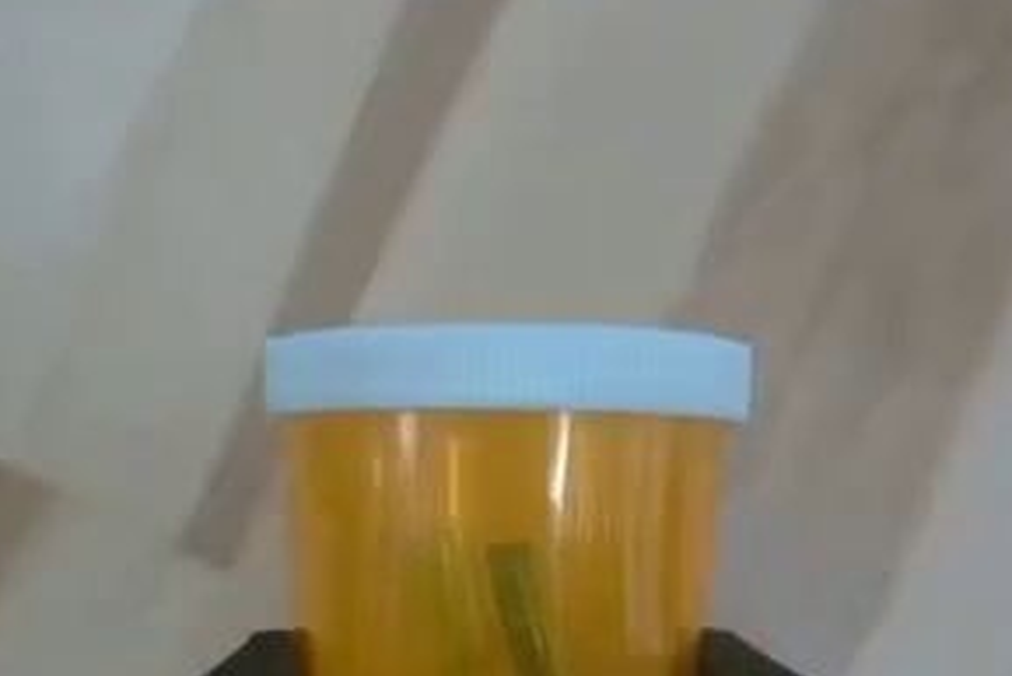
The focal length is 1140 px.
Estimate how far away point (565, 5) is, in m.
0.174
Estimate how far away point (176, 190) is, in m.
0.171
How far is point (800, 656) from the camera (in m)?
0.166
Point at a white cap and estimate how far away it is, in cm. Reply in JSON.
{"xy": [414, 366], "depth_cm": 8.8}
